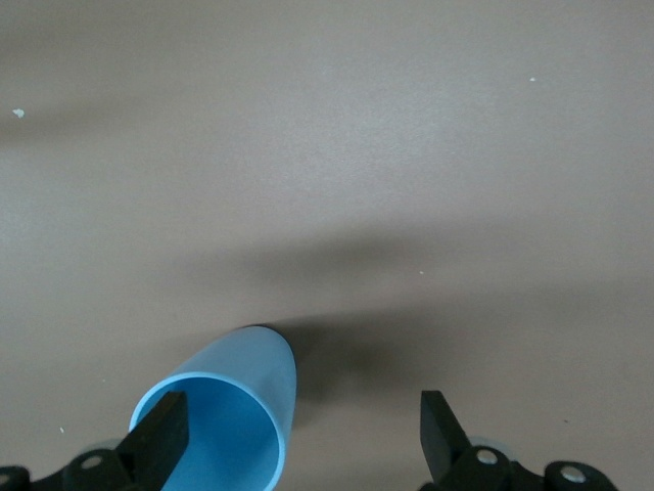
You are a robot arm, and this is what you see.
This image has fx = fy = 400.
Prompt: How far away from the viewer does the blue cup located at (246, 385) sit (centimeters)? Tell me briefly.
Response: It's 19.0 centimetres away.

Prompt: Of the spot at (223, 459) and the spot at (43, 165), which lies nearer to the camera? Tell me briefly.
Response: It's the spot at (223, 459).

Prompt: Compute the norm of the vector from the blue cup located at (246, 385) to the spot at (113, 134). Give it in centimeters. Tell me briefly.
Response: I get 20.7 centimetres.

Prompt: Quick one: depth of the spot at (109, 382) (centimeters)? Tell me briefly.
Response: 31.1 centimetres from the camera.

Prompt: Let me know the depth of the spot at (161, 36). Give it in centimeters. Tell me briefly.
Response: 26.7 centimetres, roughly.

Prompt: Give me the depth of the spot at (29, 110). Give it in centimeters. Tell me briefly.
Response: I'd estimate 28.1 centimetres.

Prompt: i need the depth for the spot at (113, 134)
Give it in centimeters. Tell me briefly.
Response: It's about 28.0 centimetres away.

